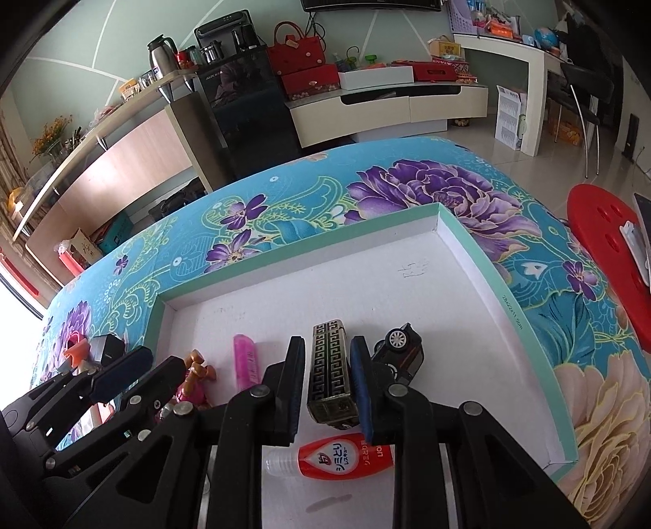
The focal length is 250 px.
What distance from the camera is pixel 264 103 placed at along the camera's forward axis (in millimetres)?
904

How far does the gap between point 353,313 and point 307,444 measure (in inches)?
3.87

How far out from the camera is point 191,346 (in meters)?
0.201

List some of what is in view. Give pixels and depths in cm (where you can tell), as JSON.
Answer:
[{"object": "red stool", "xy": [602, 244]}, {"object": "red-and-white bottle", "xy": [334, 458], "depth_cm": 10.8}, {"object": "black toy car", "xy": [401, 352], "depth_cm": 12.6}, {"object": "gold-and-black patterned lighter", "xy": [330, 374], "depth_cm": 10.5}]

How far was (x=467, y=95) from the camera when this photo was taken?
1030 mm

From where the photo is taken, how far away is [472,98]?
3.436 ft

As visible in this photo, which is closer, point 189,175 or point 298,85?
point 298,85

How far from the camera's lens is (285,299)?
8.15 inches

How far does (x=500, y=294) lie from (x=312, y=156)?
1.042ft

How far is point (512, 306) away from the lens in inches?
5.06

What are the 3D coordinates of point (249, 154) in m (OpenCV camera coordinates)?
(-0.366, -0.616, 1.077)

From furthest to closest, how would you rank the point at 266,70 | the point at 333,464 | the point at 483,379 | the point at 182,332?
the point at 266,70 > the point at 182,332 > the point at 483,379 > the point at 333,464

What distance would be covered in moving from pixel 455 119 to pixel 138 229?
2.277 meters

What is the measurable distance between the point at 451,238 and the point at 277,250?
0.149 metres

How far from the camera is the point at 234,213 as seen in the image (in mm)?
308

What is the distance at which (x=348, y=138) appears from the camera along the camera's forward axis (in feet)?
4.308

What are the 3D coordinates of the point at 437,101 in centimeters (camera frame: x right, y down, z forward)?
(65.0, -102.4, 105.6)

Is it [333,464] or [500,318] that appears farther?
[500,318]
